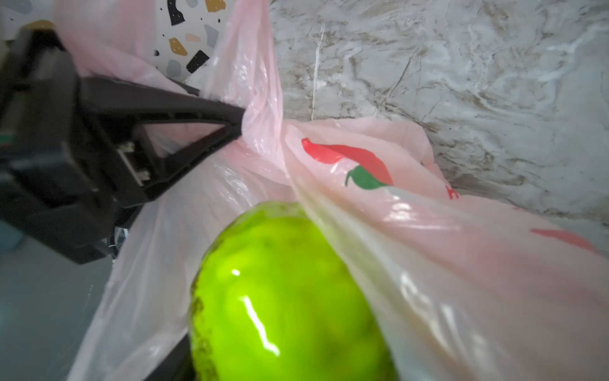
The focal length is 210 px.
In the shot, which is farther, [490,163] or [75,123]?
[490,163]

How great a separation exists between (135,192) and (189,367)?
0.321ft

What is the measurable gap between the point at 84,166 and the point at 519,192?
0.346 m

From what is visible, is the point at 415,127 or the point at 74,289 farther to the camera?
the point at 74,289

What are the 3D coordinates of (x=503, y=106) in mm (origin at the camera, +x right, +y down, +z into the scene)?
(246, -93, 256)

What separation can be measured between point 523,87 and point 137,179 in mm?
401

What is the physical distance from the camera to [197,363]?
0.199 feet

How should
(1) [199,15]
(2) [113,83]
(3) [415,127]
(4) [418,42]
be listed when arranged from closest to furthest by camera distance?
1. (2) [113,83]
2. (3) [415,127]
3. (4) [418,42]
4. (1) [199,15]

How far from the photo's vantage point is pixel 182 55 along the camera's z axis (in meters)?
0.496

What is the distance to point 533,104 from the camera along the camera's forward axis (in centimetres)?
24.7

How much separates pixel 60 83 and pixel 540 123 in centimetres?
39.9

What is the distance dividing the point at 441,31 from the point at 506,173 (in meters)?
0.217

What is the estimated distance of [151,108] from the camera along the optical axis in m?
0.100

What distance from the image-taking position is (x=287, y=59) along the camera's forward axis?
0.392 m

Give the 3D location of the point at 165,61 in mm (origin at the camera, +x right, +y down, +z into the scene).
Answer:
(-307, -273, 487)

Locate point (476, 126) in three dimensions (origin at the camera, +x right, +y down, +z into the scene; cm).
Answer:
(21.4, -7.1, 25.8)

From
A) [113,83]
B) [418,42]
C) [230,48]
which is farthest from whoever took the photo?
[418,42]

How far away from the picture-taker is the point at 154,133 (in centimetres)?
11.8

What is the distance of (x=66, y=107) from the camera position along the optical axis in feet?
0.257

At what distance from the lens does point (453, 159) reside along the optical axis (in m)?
0.254

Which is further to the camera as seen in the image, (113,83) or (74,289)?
(74,289)

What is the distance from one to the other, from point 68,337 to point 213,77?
0.462 metres

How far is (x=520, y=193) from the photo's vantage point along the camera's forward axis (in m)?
0.225
